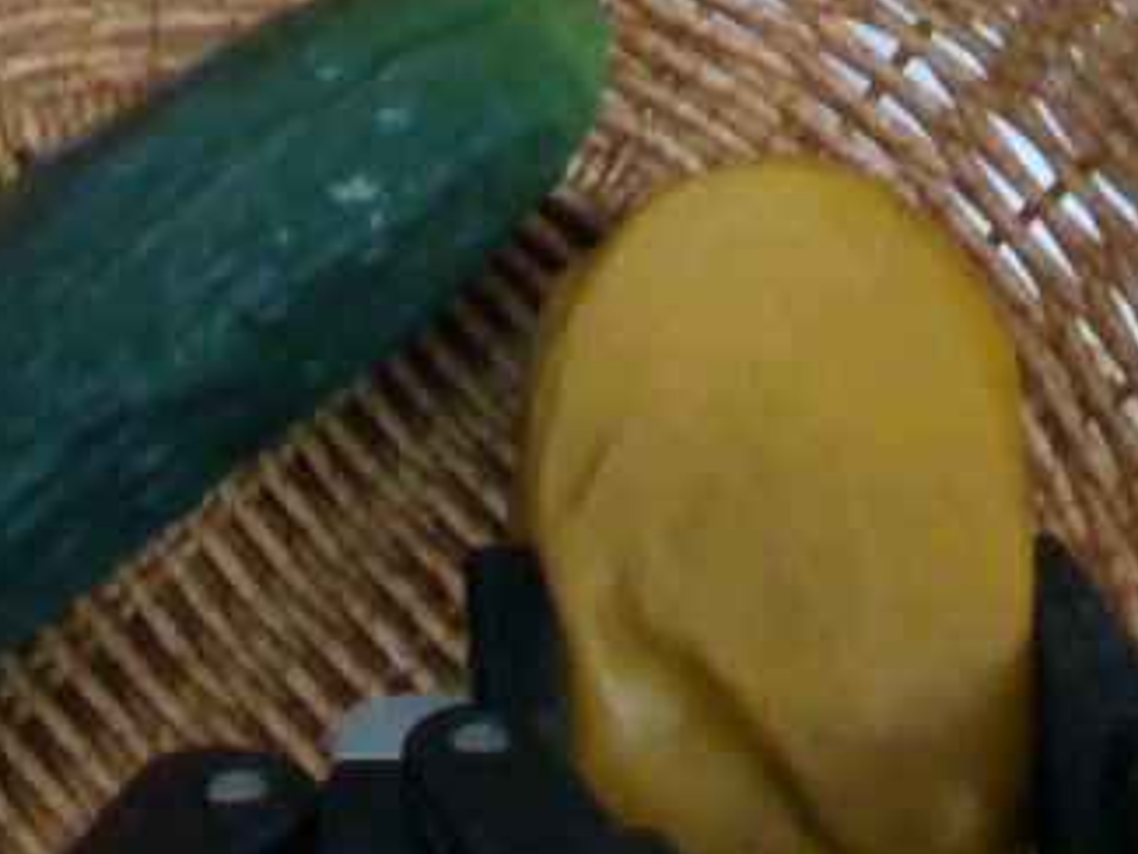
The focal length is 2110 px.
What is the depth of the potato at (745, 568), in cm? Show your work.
Actual size ≈ 4.2 cm
Endpoints: (544, 568), (1031, 568)
Size in the image = 1031 − 544 = 487 px
Distance from the camera = focal length × actual size ÷ size in the image = 2110 × 4.2 ÷ 487 = 18.2 cm
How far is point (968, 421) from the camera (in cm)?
18.9
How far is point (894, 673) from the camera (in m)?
0.176
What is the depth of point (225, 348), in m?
0.213
